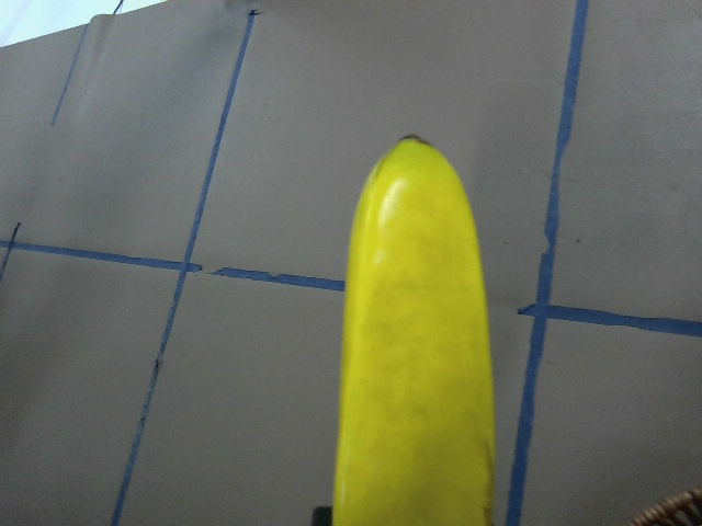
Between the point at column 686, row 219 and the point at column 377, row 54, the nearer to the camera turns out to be the point at column 686, row 219.
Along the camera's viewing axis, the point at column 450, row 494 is 4.7 inches out.
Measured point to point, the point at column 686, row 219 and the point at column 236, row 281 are 16.2 inches apart.
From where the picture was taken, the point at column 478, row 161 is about 17.3 inches away.
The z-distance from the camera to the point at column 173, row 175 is 26.0 inches.
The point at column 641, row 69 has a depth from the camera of 15.4 inches.
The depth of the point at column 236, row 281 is 21.7 inches.
